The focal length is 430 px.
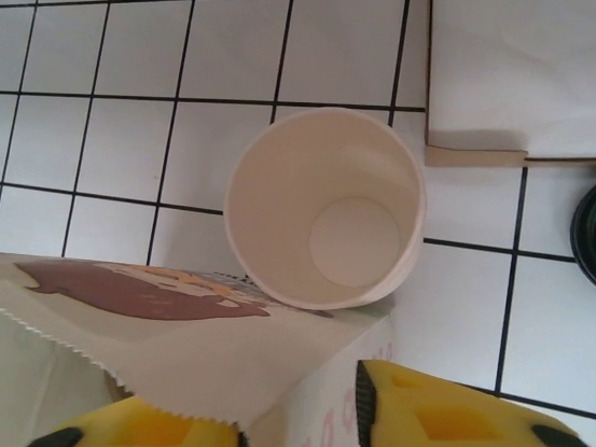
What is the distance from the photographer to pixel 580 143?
0.266 m

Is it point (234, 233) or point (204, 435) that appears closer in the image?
point (204, 435)

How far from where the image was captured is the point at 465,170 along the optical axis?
0.316 meters

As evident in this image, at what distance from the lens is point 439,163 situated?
31.0 cm

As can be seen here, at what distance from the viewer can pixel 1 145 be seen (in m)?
0.456

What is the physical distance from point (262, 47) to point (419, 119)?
0.153m

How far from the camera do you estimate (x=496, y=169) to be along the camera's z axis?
1.020 ft

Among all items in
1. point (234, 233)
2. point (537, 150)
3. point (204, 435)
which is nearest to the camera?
point (204, 435)

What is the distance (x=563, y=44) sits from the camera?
27.3 centimetres

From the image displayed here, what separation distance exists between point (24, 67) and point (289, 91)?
31.2cm

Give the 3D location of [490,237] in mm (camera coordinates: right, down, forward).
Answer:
(139, 10, 307)

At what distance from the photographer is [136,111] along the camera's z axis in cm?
40.9

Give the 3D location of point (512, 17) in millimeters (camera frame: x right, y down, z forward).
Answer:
(143, -137, 283)

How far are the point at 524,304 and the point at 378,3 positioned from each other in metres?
0.260

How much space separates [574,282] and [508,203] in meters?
0.069

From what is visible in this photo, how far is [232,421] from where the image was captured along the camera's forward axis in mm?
65

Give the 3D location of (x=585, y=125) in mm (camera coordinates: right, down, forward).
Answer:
(180, -61, 265)

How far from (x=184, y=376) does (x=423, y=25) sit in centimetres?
34.2

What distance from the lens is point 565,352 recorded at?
0.939 ft

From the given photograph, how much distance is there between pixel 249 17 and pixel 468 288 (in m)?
0.296

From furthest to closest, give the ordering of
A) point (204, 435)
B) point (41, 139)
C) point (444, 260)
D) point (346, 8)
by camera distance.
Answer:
1. point (41, 139)
2. point (346, 8)
3. point (444, 260)
4. point (204, 435)

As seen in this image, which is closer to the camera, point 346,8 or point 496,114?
point 496,114

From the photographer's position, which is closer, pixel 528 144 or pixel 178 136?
pixel 528 144
